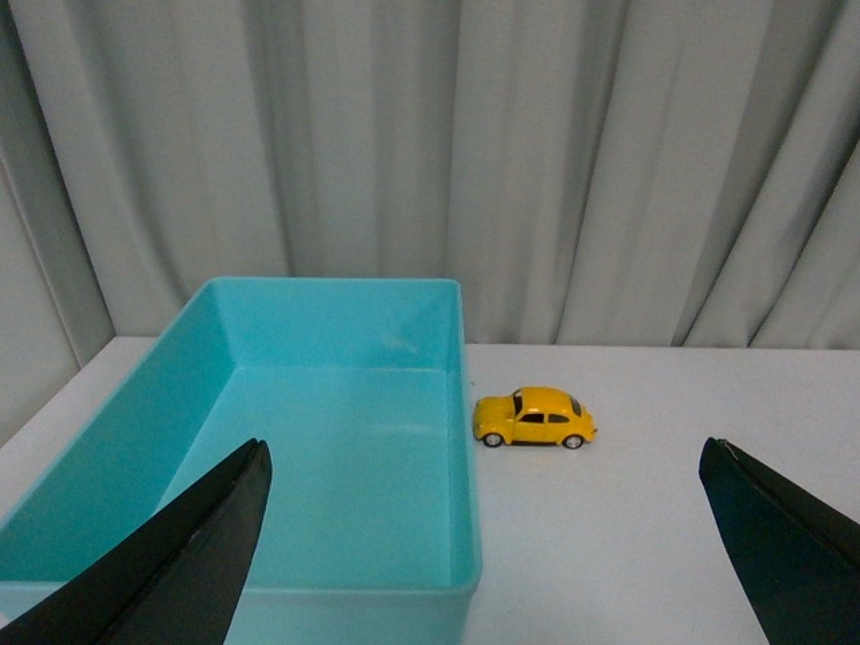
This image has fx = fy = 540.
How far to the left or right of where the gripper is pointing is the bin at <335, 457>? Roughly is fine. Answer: 9 cm to the left
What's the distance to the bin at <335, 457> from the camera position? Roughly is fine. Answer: Approx. 45 cm
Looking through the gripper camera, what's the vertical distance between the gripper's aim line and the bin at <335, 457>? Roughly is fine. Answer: 25 cm down
